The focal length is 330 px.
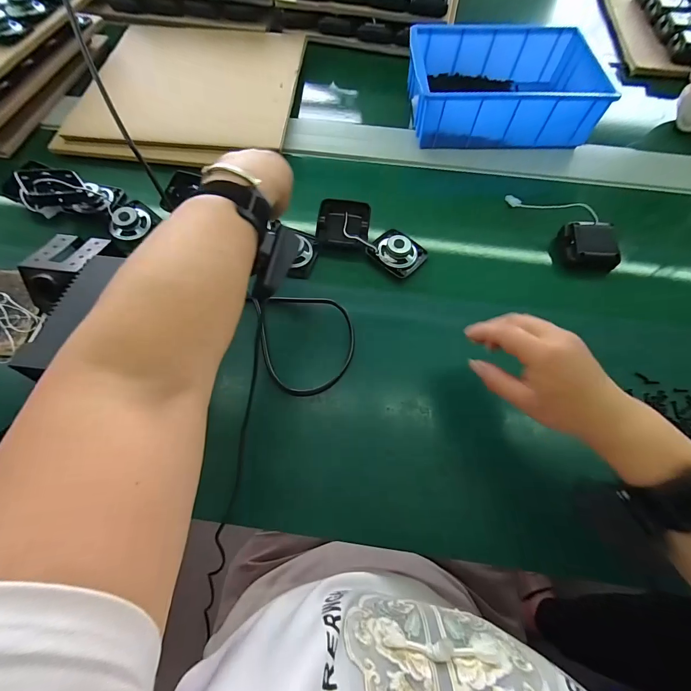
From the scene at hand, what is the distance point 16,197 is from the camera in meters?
0.47

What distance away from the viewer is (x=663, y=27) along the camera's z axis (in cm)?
68.1

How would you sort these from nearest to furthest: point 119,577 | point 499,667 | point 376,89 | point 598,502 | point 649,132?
point 119,577 → point 499,667 → point 598,502 → point 649,132 → point 376,89

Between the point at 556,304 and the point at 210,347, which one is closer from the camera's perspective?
the point at 210,347

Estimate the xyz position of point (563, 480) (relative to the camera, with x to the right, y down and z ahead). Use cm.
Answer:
(23.7, 14.7, 36.1)

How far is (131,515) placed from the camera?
169 mm

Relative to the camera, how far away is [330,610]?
22.3 cm

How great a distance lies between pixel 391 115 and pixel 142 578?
110.6cm

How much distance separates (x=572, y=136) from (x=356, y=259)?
418 millimetres

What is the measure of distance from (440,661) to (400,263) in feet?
1.32

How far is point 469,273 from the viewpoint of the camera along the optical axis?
18.62 inches

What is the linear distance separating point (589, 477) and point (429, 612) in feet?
0.70

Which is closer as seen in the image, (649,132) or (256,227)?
(256,227)

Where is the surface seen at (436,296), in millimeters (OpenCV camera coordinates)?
(136, -73, 499)

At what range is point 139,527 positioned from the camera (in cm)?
17.1

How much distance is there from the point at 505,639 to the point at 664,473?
0.16 m

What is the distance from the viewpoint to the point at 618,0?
753 millimetres

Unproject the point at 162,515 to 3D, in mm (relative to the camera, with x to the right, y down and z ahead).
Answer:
(-99, 92, 181)

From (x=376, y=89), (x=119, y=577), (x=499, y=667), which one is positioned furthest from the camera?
(x=376, y=89)

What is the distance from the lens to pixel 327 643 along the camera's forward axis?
0.20 metres

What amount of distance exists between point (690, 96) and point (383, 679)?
897 millimetres

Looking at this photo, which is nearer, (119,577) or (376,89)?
(119,577)

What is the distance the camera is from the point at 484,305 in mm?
475
